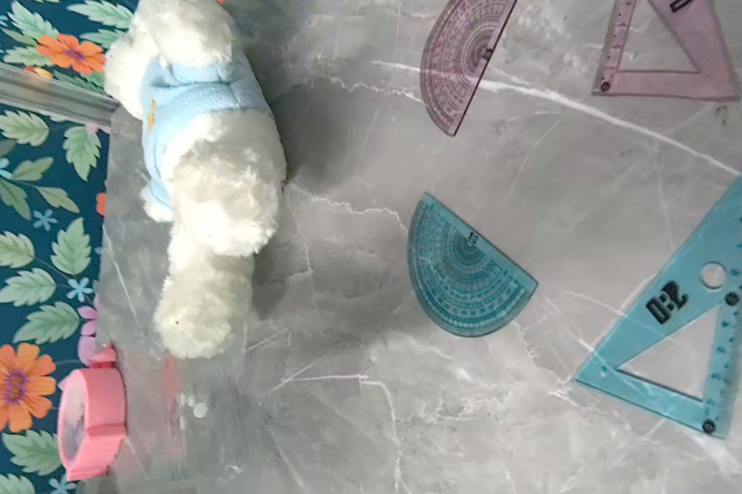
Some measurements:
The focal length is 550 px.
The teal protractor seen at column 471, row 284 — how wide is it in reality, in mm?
55 millimetres.
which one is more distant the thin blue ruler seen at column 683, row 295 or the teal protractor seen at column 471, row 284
The teal protractor.
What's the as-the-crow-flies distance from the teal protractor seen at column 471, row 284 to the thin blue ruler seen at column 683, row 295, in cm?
11.2 centimetres.
